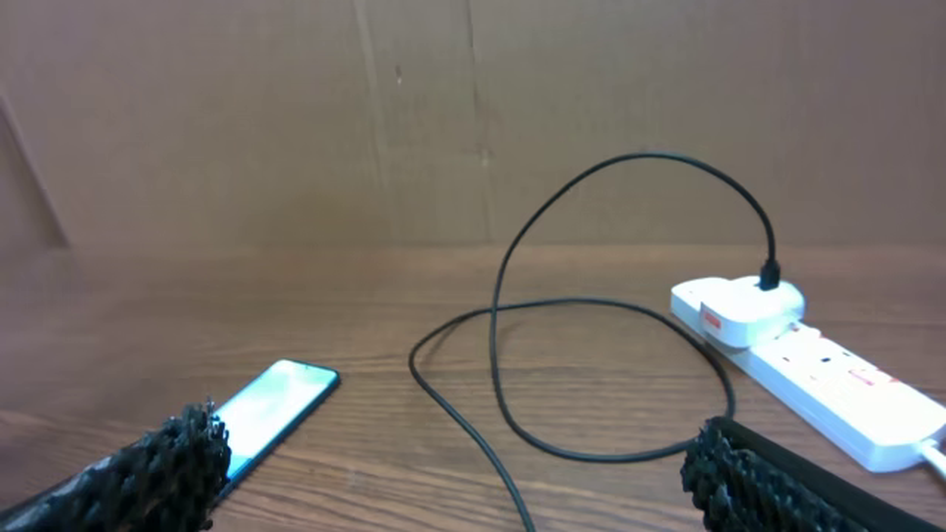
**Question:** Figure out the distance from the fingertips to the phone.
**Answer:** The phone sits 0.345 m from the gripper's fingertips.

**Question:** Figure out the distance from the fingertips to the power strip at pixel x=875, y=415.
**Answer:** The power strip sits 0.314 m from the gripper's fingertips.

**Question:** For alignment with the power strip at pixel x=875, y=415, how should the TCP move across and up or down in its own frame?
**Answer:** Aligning the claw with the power strip at pixel x=875, y=415 in the tool frame takes 0.243 m to the right and 0.130 m down.

